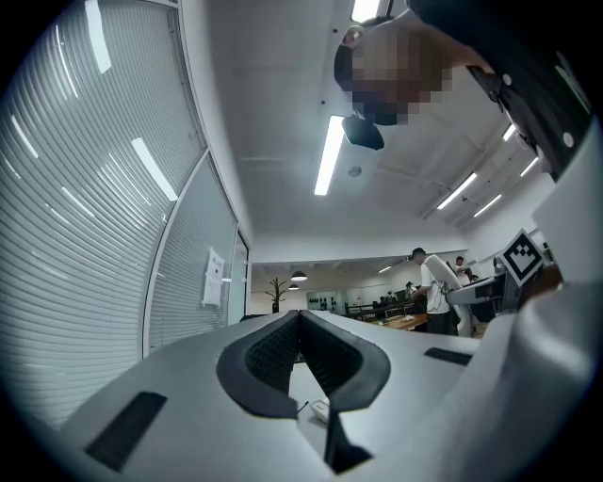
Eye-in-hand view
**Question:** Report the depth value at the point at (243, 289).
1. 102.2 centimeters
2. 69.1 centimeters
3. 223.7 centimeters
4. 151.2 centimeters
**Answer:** 3

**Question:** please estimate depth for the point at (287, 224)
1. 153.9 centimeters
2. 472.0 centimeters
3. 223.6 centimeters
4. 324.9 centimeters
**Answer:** 4

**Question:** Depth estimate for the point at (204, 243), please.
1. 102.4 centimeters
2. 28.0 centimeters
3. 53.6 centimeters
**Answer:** 1

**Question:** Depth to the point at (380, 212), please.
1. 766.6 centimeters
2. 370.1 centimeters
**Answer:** 2

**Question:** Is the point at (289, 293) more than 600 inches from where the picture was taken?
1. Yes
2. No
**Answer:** 2

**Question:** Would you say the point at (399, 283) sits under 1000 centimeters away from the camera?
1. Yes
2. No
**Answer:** 1

